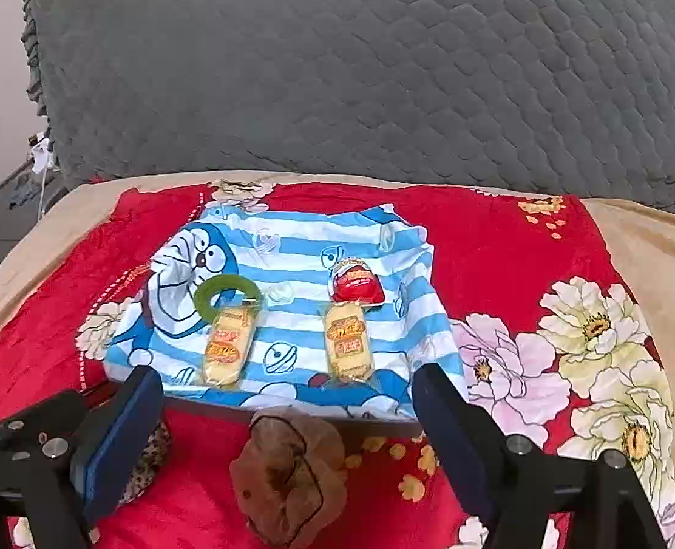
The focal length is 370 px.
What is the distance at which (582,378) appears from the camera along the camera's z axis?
1.002 ft

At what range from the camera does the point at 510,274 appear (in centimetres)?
41.9

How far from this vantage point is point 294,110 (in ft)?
1.98

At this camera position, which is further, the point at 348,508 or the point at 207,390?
the point at 207,390

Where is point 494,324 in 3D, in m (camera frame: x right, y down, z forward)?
(0.170, 0.054, 0.375)

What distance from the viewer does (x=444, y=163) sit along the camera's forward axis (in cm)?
63.2

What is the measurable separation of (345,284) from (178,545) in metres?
0.29

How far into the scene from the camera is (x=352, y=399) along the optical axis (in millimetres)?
317

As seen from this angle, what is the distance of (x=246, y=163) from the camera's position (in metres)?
0.67

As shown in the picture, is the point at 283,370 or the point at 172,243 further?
the point at 172,243

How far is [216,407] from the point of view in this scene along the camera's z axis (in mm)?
296

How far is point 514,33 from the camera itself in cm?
47.8

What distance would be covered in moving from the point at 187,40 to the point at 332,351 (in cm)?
58.3

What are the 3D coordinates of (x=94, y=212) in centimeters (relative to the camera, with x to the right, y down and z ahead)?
(-44.3, -11.4, 57.3)

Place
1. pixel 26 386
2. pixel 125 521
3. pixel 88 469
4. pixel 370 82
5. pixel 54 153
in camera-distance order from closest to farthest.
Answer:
1. pixel 88 469
2. pixel 125 521
3. pixel 26 386
4. pixel 370 82
5. pixel 54 153

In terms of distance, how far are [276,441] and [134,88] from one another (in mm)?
678

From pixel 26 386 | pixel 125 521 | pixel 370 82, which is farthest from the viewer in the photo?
pixel 370 82

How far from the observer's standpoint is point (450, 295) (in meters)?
0.41

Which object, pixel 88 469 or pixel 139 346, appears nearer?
pixel 88 469

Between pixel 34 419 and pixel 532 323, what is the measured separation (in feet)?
1.39

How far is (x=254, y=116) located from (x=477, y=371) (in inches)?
21.46

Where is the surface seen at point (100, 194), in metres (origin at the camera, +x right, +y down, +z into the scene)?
(-0.473, -0.162, 0.629)

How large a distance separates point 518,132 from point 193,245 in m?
0.57
